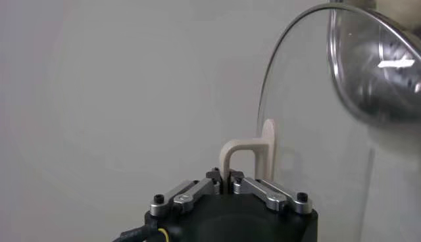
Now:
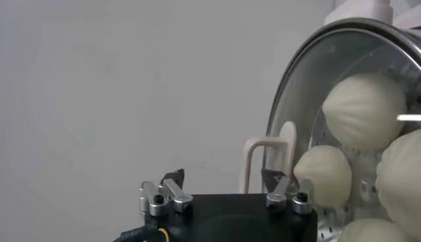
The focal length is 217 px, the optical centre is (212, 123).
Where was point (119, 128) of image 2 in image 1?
[170, 27]
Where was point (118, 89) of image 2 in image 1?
out of view
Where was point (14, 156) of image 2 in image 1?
[83, 63]
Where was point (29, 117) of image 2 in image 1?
[90, 25]
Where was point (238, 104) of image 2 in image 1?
out of view
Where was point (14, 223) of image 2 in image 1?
[92, 122]
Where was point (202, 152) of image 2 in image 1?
[253, 45]
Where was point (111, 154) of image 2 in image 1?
[165, 54]
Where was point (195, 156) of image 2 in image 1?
[245, 49]
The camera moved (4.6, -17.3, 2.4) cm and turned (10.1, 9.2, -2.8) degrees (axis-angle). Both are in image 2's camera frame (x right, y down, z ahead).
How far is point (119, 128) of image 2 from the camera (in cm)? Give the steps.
Match in image 1: (170, 27)
Lens distortion: small
Without the rotation = (170, 27) rotated by (-10.1, -9.2, 2.8) degrees = (140, 64)
Disparity in y = 64 - 128 = -64 px
Pixels from centre = 64 - 123 = -59 px
Depth = (focal length * move down - pixels from centre * move ahead) / disparity = (217 * (-17.3) - (-59) * 2.4) / (-64) = (-3754.1 - (-141.6)) / (-64) = -3612.5 / (-64) = 56.4 cm
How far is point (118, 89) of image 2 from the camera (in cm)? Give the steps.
Match in image 1: out of view, so can't triangulate
Depth by eye ≈ 55.3 cm
